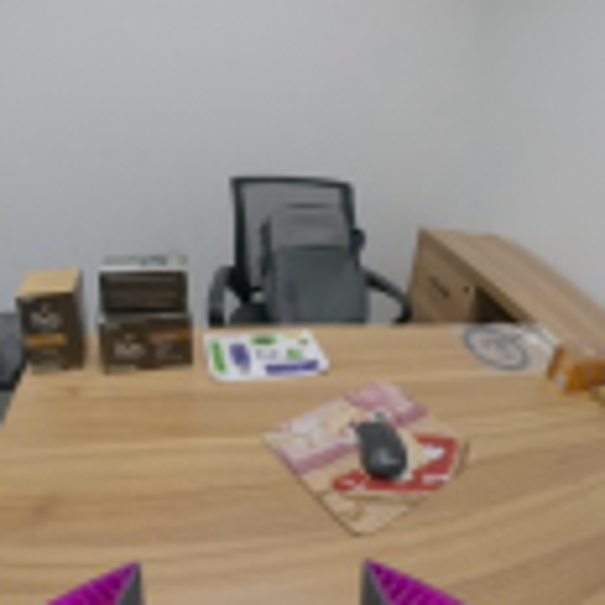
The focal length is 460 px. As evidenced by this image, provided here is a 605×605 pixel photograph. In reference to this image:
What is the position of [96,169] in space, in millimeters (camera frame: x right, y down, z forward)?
(-789, -567, 1637)

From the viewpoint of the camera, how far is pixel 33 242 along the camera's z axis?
5.491ft

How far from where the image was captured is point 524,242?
5.786 feet

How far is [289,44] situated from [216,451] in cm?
162.8

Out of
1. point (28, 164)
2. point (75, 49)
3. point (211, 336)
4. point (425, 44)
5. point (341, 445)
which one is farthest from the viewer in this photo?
point (425, 44)

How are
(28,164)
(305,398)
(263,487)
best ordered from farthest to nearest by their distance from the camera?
(28,164) > (305,398) > (263,487)

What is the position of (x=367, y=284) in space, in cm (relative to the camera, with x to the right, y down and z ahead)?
(21.8, -6.7, 152.5)

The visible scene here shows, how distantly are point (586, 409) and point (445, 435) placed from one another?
1.236ft

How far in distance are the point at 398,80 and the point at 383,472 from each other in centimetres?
173.4

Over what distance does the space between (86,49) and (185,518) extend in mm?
1720

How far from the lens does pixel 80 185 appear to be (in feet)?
5.39

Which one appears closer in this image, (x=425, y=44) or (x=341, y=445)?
(x=341, y=445)

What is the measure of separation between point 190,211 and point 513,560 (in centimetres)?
168.7

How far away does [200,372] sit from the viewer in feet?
2.33

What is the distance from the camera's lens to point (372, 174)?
75.86 inches

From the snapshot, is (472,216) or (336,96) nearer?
(336,96)

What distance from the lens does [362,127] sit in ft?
6.00

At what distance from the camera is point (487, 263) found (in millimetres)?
1435

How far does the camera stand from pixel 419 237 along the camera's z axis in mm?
1711

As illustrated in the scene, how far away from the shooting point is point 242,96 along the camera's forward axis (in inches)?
65.58

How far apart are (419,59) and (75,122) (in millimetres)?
1427

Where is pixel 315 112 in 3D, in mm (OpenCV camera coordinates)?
(69, -790, 1759)
